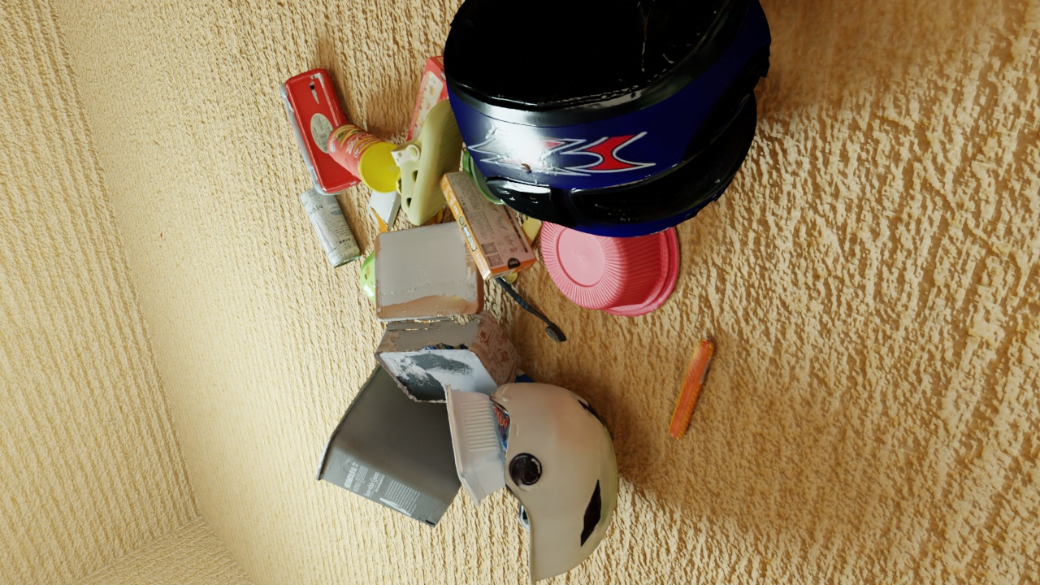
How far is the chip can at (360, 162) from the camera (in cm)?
112.5
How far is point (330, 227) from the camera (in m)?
1.337
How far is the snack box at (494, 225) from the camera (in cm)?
98.4
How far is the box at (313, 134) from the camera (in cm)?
127.5
